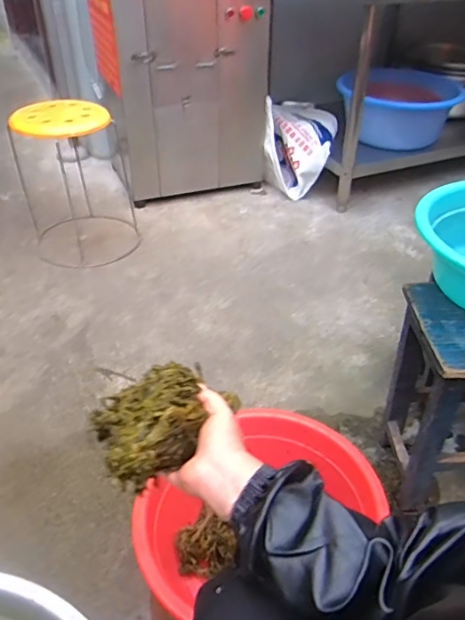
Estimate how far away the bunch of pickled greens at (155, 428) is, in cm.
57.6
